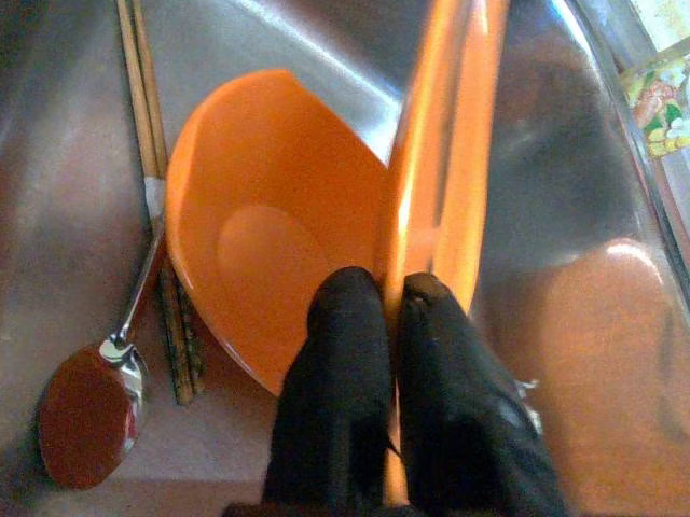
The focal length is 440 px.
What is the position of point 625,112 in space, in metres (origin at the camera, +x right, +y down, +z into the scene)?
(0.205, -0.112, 0.315)

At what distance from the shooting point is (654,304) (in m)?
0.264

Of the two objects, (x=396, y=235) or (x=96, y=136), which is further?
(x=96, y=136)

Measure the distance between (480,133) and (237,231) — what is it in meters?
0.126

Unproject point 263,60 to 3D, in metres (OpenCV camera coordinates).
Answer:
(-0.055, -0.133, 0.281)

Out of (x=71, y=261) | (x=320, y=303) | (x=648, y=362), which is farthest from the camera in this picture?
(x=648, y=362)

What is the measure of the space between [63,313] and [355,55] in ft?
0.855

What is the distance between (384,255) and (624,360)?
25.1 cm

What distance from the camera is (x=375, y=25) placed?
0.303m

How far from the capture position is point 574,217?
313 mm

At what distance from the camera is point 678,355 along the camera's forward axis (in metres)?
0.250

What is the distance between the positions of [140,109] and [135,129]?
0.035ft

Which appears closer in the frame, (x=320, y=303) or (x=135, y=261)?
(x=320, y=303)

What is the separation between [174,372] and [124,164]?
9.6cm

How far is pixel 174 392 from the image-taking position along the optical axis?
183 mm

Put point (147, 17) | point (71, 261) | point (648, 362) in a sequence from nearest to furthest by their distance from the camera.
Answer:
point (71, 261)
point (147, 17)
point (648, 362)

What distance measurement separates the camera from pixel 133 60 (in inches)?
8.18

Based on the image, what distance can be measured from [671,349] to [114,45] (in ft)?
1.125

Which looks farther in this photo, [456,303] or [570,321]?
[570,321]

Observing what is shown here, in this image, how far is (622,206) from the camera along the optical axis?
0.958 ft

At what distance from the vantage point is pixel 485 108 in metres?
0.190

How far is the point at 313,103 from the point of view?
224mm

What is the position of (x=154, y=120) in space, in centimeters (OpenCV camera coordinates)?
(-9.3, -7.0, 20.8)
